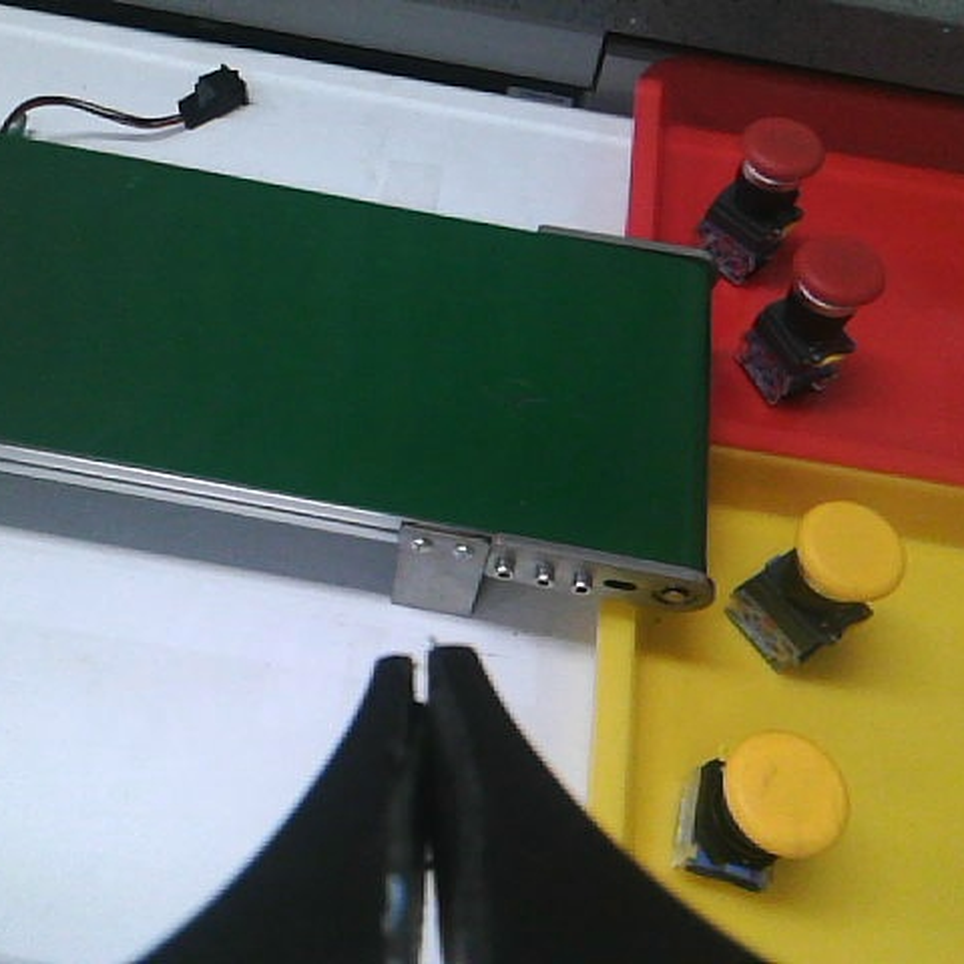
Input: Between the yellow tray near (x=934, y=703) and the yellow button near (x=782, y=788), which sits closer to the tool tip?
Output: The yellow button.
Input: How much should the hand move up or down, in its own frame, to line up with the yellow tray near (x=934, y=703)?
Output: Down by 6.4 inches.
